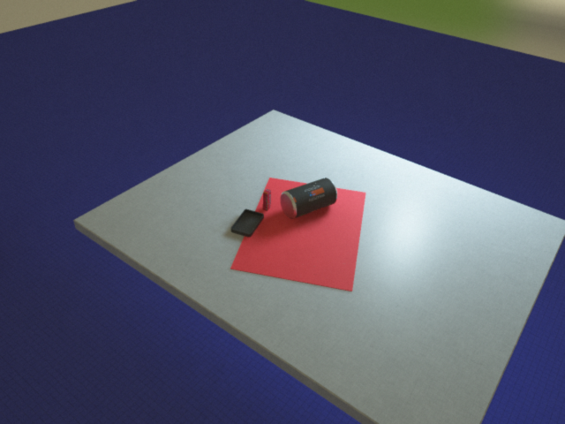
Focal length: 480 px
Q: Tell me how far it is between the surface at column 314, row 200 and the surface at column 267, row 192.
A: 10.8 cm
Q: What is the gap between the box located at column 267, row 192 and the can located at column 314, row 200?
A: 2.3 cm
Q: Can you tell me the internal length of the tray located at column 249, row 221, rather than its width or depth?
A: 7.5 cm
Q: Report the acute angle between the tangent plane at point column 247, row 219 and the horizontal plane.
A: 1°
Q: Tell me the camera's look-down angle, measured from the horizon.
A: 38°
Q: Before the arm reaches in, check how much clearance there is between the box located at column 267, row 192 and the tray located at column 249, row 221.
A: 2.2 cm
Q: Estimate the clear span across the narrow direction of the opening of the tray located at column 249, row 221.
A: 4.5 cm
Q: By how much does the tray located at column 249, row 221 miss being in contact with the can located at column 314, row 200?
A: 4.6 cm
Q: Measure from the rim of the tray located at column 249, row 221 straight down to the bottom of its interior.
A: 0.8 cm
